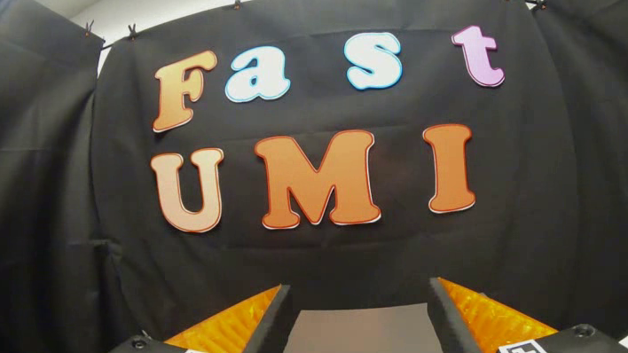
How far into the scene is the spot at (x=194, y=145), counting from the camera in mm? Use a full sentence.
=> The estimated depth of the spot at (x=194, y=145) from the camera is 965 mm.
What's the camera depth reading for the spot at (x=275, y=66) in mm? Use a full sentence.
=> The spot at (x=275, y=66) is at a depth of 939 mm.
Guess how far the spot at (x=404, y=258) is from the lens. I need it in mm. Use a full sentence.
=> The spot at (x=404, y=258) has a depth from the camera of 862 mm.
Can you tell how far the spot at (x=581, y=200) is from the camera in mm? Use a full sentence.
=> The image puts the spot at (x=581, y=200) at a depth of 707 mm.
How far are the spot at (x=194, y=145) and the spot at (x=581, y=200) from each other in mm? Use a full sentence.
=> Taking depth into account, the spot at (x=194, y=145) and the spot at (x=581, y=200) are 1460 mm apart.
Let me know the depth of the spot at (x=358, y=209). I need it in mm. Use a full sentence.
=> Measured from the camera, the spot at (x=358, y=209) is 883 mm away.
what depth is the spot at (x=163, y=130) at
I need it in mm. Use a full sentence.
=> Seen from the camera, the spot at (x=163, y=130) lies at a depth of 987 mm.
